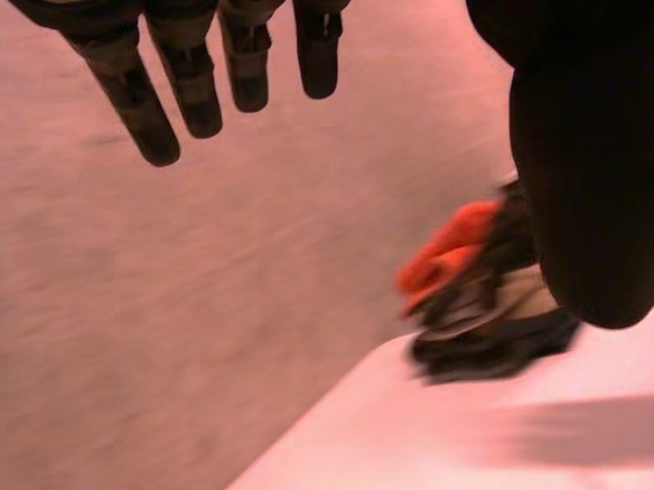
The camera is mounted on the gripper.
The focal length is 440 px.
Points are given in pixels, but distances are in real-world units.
The segment joining the spot at (292, 303) and the spot at (195, 387) has a length of 248 mm.
From where the picture was taken, the spot at (124, 244) is about 673 mm away.
Between the spot at (417, 72) and the spot at (292, 303), the one that comes first in depth is the spot at (292, 303).
Looking at the spot at (450, 107) and the spot at (195, 387), what sits nearer the lens is the spot at (195, 387).
The camera's distance to the spot at (214, 342) comes out to 713 mm.
The camera is separated from the spot at (433, 44) by 1745 mm.
From the spot at (214, 342) to the spot at (433, 44) it is 1531 mm.
